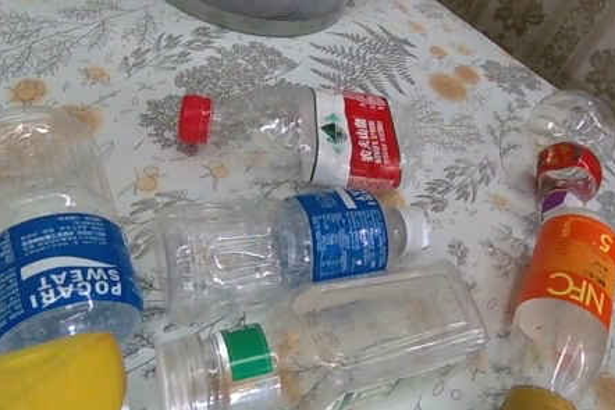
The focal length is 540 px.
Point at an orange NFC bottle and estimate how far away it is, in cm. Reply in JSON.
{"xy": [564, 312], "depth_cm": 33.0}
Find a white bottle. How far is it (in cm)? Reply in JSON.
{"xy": [233, 256], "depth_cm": 26.9}
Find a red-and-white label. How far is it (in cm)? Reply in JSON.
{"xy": [359, 156], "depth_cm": 37.9}
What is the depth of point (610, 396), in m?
0.361
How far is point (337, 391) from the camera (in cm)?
25.1
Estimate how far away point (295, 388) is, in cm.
25.1
